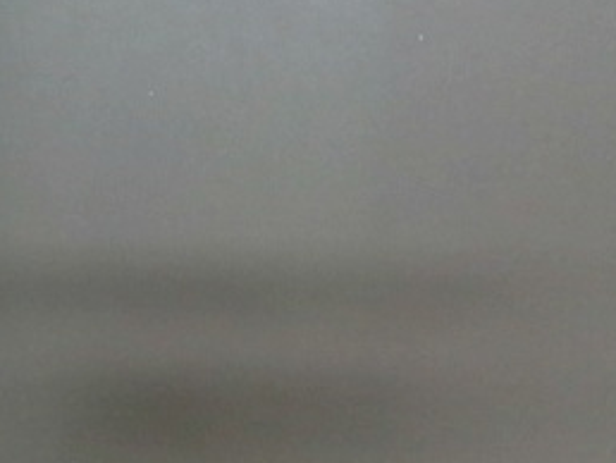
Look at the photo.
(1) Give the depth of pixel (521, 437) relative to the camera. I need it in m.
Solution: Roughly 0.603 meters
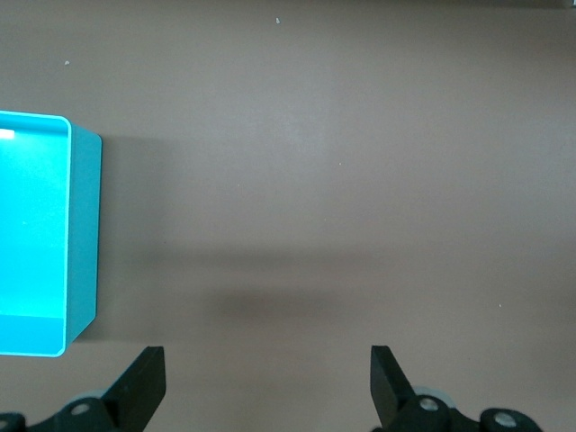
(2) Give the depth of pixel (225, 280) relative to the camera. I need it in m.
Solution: Roughly 0.573 meters
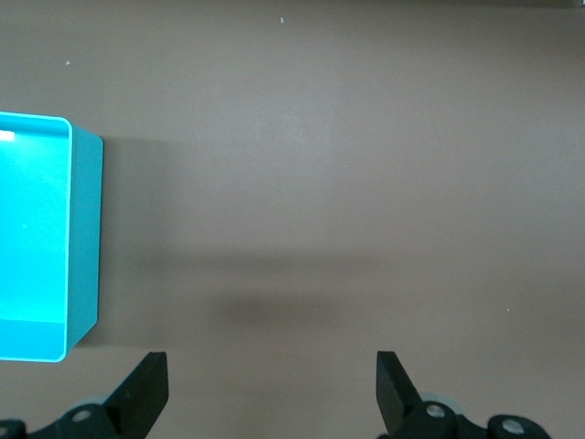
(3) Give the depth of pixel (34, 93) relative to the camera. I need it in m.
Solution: Roughly 0.525 meters
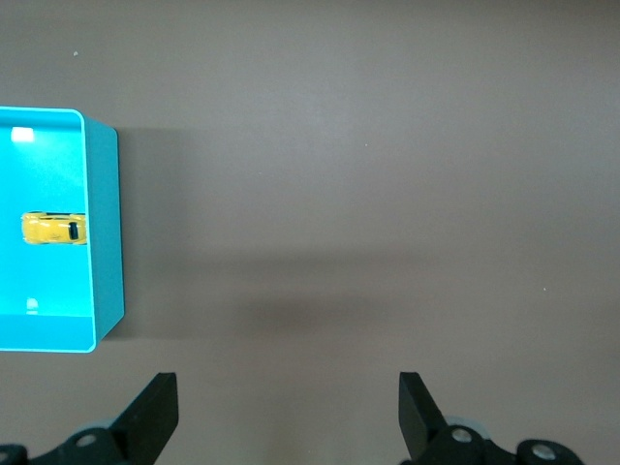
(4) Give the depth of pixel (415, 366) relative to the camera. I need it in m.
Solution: Roughly 0.628 meters
